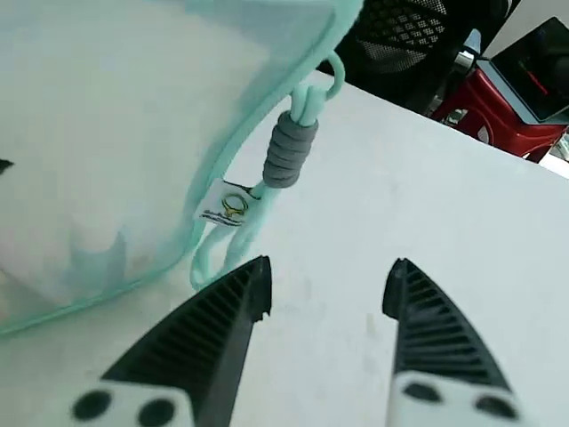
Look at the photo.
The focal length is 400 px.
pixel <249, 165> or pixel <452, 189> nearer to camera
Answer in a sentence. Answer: That's pixel <249, 165>.
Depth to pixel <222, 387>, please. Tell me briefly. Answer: Roughly 9.2cm.
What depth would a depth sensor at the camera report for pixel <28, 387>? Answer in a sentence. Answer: The depth is 19.9cm.
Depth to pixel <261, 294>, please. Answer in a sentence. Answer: Pixel <261, 294> sits about 12.6cm away.
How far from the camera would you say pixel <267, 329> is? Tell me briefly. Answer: 24.8cm, roughly.
